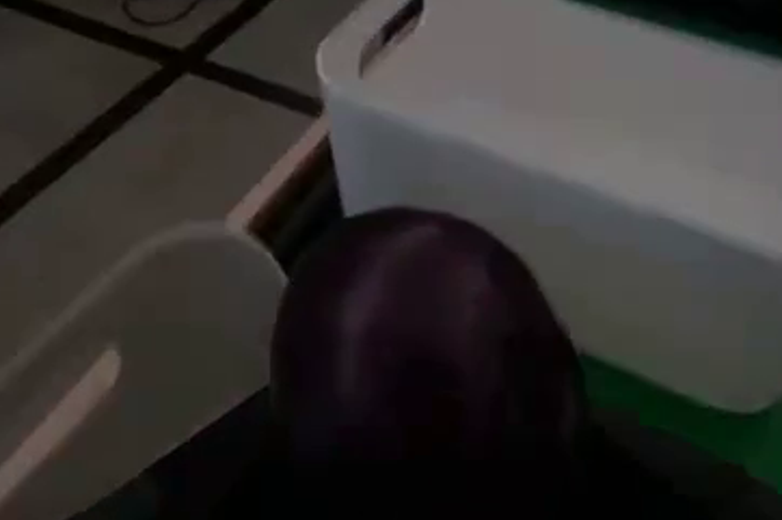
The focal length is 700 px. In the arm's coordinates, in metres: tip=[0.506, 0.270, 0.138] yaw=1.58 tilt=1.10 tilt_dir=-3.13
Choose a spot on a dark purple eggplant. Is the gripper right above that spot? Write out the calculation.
Dark purple eggplant: pixel (418, 404)
Spot straight below the gripper: (432, 424)
Gap right in the picture ≈ -0.004 m
Gap up in the picture ≈ -0.015 m (as if seen from straight overhead; perspective puts the point's pixel above the landing spot)
Picture right, in the arm's axes = (cos(yaw), sin(yaw)) = (cos(1.58), sin(1.58)) = (-0.009, 1.000)
Picture up, in the arm's axes = (-sin(yaw), cos(yaw)) = (-1.000, -0.009)
Move = gap right × picture right + gap up × picture up = -0.004 × (-0.009, 1.000) + (-0.015) × (-1.000, -0.009) = (0.015, -0.004) m
Target = tip + move = (0.506, 0.270) + (0.015, -0.004) = (0.521, 0.266) m
Distance to move = √(0.015² + (-0.004)²) = 0.016 m
Lined up (within 0.02 m)? 0.016 < 0.02, so yes
